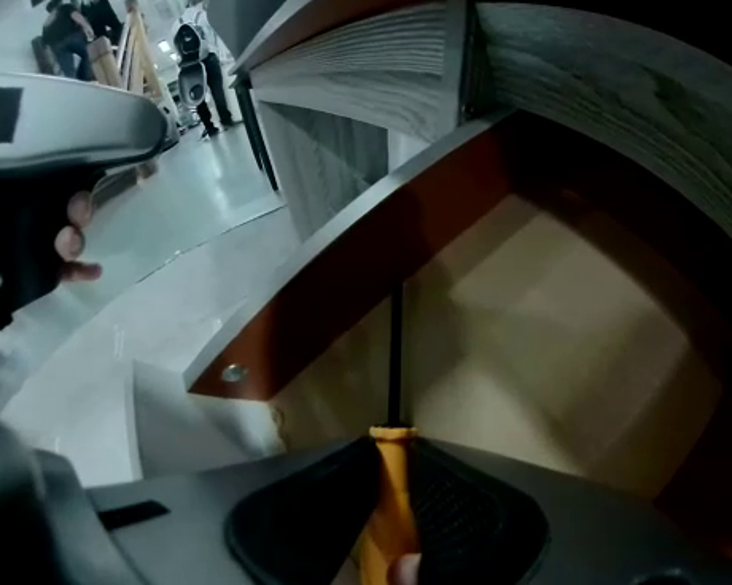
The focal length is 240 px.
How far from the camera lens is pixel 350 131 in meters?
0.63

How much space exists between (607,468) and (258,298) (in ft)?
0.56

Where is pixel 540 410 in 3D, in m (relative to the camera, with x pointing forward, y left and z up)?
(0.079, -0.075, -0.050)

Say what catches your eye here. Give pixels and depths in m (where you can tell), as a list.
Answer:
- screwdriver (389, 536)
- grey tabletop (658, 132)
- open drawer (562, 321): 0.090 m

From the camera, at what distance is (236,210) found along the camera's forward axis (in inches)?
32.89

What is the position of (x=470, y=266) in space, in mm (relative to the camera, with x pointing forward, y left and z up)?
(123, -56, 15)

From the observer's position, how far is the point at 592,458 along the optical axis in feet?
0.19

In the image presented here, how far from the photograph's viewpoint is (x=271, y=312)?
100mm

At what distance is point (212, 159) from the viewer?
4.725ft

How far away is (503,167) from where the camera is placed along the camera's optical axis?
0.11 meters

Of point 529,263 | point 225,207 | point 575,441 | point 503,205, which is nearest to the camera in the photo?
point 575,441

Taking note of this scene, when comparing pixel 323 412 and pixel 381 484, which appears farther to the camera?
pixel 323 412

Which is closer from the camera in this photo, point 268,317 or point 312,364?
point 268,317

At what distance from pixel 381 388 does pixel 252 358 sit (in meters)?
0.07

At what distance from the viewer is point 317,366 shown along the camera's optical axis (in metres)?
0.14

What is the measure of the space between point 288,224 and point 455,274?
0.80m

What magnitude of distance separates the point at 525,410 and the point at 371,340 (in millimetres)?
85

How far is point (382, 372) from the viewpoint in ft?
0.39
